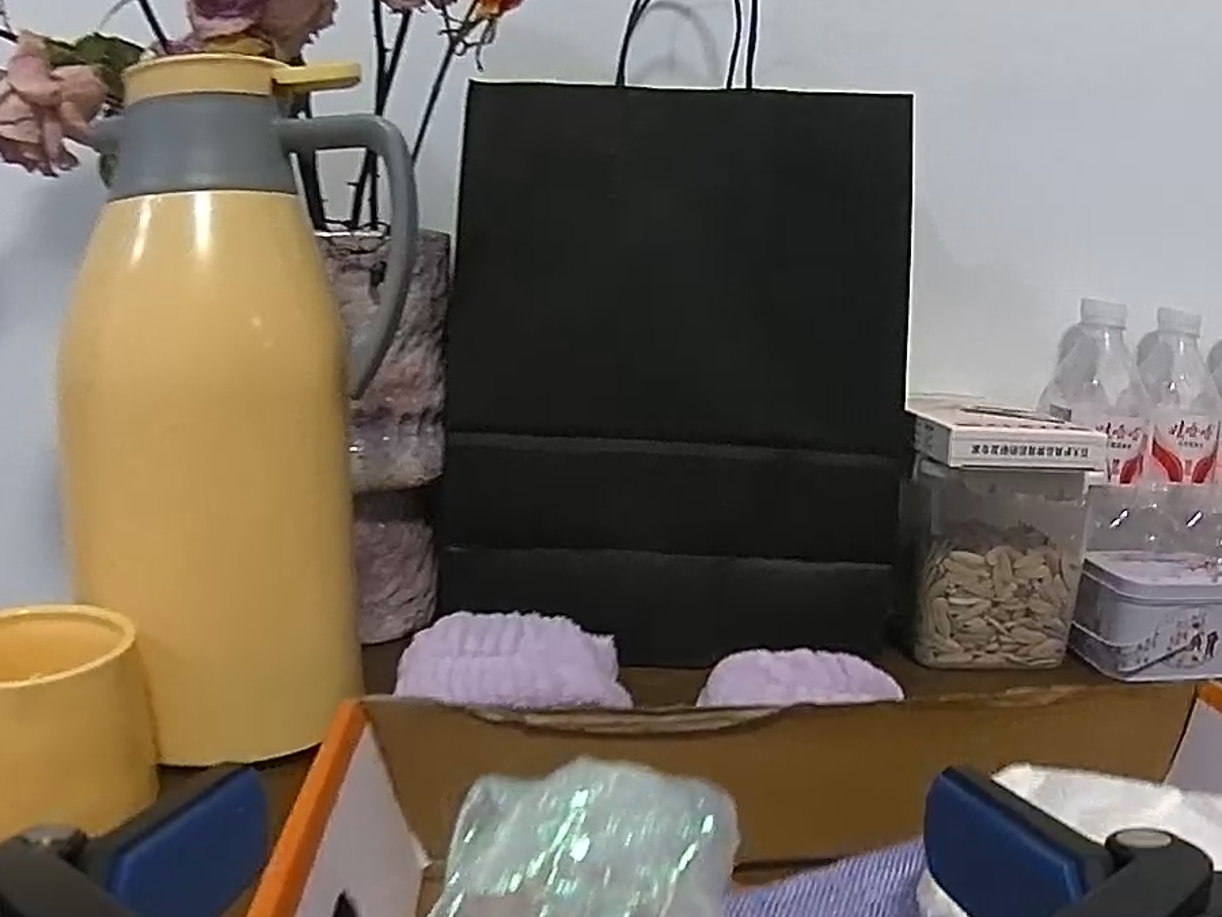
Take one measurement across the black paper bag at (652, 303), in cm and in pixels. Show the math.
Real size ≈ 24.9 cm
Edges: (452, 295), (905, 315)
Apparent size = √((905 − 452)² + (315 − 295)²) = 453 px
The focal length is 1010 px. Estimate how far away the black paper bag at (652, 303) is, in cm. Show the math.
Distance from the camera = focal length × real size / apparent size = 1010 × 24.9 / 453 = 55.5 cm
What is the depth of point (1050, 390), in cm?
64.1
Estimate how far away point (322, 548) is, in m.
0.443
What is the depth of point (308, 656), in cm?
44.1
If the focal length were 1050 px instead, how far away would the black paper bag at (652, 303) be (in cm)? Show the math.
Distance from the camera = focal length × real size / apparent size = 1050 × 24.9 / 453 = 57.7 cm
